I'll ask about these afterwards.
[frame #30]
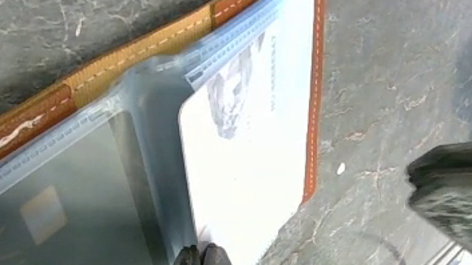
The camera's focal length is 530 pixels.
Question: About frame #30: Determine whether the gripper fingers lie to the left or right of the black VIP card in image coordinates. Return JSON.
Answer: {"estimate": "right"}

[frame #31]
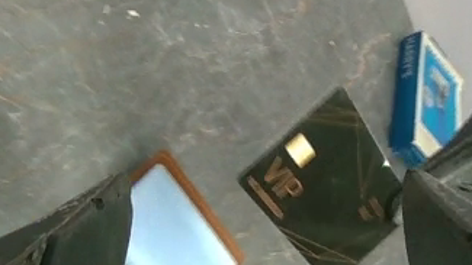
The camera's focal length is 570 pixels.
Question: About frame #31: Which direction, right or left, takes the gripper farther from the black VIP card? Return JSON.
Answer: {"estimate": "left"}

